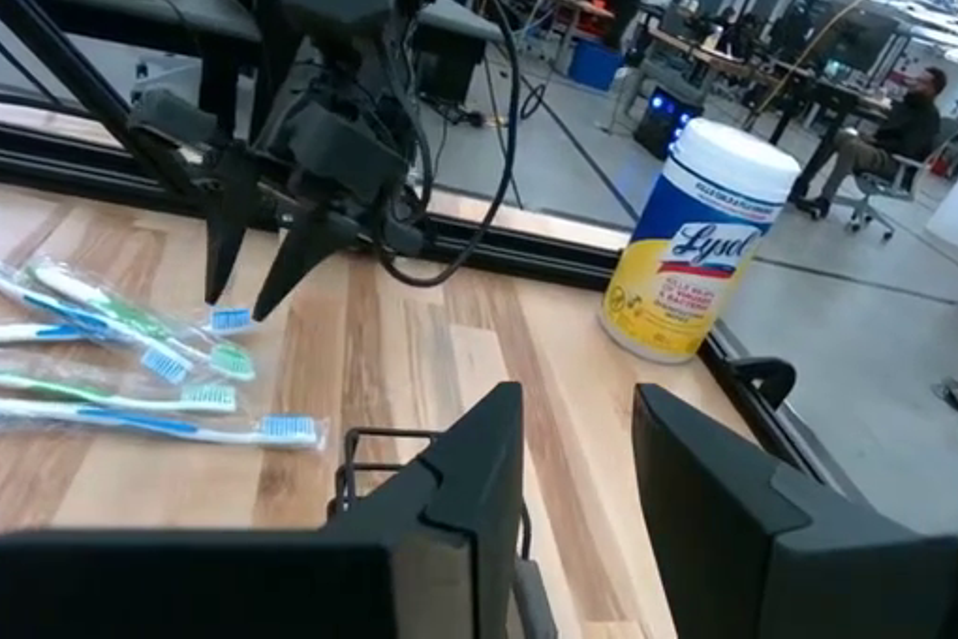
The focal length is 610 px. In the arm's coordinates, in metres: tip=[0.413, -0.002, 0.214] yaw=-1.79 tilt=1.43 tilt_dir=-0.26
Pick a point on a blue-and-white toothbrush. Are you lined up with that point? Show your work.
Blue-and-white toothbrush: at (284, 431)
Going straight down, the gripper lands: below the picture
Gap right in the picture ~ -0.095 m
Gap up in the picture ~ 0.201 m
Picture right, in the arm's axes = (cos(yaw), sin(yaw)) = (cos(-1.79), sin(-1.79)) = (-0.217, -0.976)
Picture up, in the arm's axes = (-sin(yaw), cos(yaw)) = (0.976, -0.217)
Move = gap right * picture right + gap up * picture up = -0.095 * (-0.217, -0.976) + 0.201 * (0.976, -0.217) = (0.217, 0.049) m
New position = tip + move = (0.413, -0.002) + (0.217, 0.049) = (0.630, 0.047) m
Length of the move = sqrt(0.217**2 + 0.049**2) = 0.222 m
Lined up (within 0.02 m)? 0.222 >= 0.02, so no
